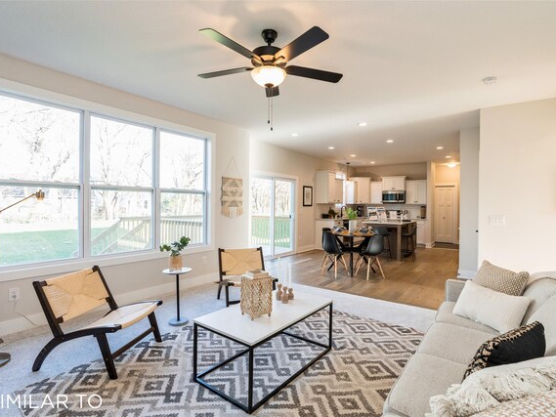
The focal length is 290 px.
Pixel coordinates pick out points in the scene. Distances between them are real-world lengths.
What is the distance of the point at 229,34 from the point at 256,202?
451cm

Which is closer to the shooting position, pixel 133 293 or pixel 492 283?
pixel 492 283

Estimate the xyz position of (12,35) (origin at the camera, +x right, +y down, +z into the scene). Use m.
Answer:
(-2.24, -1.46, 2.52)

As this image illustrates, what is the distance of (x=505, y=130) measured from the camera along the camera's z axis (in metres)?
3.80

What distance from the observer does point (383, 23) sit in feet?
7.08

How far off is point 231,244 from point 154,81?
284cm

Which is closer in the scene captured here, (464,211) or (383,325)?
(383,325)

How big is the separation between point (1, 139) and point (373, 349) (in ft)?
13.4

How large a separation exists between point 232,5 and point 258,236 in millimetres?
5213

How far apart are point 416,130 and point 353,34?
349cm

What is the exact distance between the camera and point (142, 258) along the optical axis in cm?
393

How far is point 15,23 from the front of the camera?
7.69ft

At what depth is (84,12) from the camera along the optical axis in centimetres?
215

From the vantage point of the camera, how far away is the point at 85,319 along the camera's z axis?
3243mm

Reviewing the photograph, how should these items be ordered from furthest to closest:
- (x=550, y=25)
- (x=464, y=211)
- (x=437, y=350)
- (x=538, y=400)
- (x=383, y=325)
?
(x=464, y=211) → (x=383, y=325) → (x=550, y=25) → (x=437, y=350) → (x=538, y=400)

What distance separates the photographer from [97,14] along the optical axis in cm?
217

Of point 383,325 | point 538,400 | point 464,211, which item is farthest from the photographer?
point 464,211

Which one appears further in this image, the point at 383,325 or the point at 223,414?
the point at 383,325

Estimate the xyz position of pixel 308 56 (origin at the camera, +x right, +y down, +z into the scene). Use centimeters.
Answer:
(29, -143, 269)

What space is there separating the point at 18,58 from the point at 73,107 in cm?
60

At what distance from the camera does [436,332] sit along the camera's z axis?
1.87 meters

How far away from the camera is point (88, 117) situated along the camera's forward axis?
3.47 metres

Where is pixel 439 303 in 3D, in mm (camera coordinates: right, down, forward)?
(2086, 1224, 3619)
